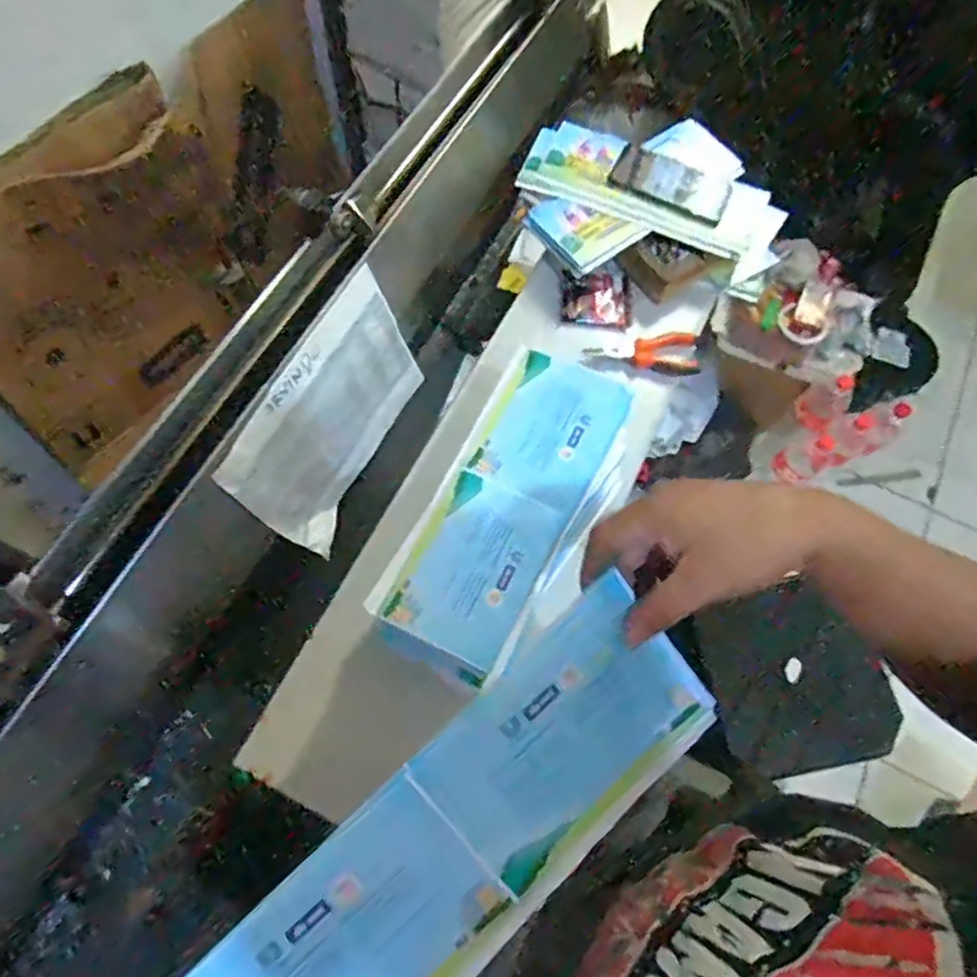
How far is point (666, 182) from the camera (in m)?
0.85
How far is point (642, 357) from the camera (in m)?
0.80
